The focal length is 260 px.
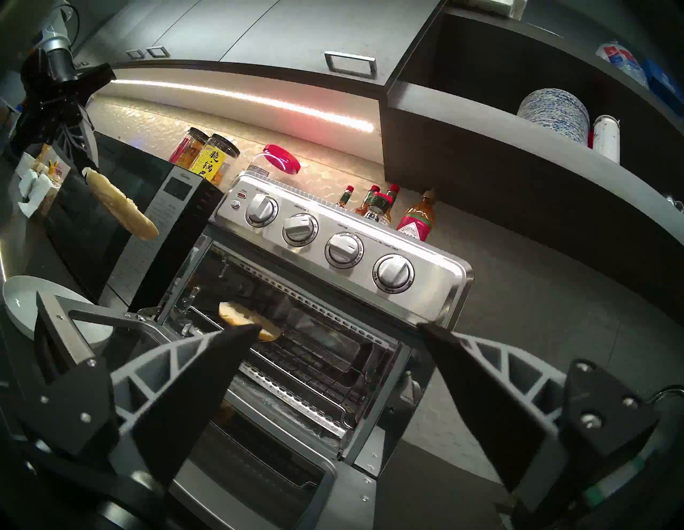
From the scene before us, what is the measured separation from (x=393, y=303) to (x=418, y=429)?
475mm

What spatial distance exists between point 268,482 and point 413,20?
86.2cm

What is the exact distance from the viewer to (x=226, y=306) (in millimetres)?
399

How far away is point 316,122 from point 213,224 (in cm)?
47.4

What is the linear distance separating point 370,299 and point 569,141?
0.474m

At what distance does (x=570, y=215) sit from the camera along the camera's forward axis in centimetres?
48.0

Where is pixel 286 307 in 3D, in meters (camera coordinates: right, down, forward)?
(-0.075, 0.069, 0.371)

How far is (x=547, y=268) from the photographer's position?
0.630m

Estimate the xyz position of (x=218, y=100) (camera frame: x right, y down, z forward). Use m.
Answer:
(-0.417, -0.551, 0.834)

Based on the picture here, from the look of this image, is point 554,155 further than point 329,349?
Yes

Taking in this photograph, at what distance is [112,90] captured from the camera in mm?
1148

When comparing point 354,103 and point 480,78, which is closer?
point 354,103

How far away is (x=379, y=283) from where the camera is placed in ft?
1.037

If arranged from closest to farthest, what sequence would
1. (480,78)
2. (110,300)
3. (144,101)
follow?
1. (110,300)
2. (480,78)
3. (144,101)

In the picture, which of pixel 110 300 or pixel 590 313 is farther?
pixel 590 313

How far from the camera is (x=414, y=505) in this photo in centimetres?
39.9

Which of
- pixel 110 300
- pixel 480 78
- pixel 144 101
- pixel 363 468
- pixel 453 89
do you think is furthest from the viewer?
pixel 144 101

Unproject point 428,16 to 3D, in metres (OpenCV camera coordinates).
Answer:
(0.200, -0.536, 0.479)

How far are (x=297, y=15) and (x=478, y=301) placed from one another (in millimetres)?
875

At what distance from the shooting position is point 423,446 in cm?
57.7

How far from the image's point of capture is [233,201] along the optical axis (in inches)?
15.60

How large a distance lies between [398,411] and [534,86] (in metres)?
0.847

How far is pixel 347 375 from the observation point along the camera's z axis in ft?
1.114
